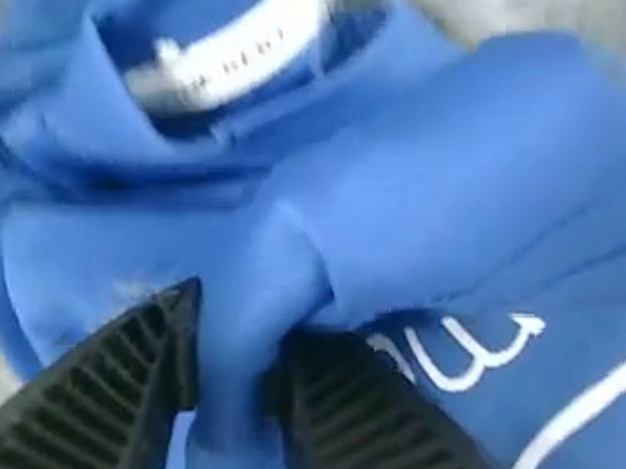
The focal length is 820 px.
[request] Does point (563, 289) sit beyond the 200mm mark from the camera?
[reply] No.
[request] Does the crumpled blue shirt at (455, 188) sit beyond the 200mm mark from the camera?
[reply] No.
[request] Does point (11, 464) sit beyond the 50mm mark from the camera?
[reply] Yes.
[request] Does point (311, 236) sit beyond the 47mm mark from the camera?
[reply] Yes.
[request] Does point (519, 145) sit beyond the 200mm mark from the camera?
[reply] No.
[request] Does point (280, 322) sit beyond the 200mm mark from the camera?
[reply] No.
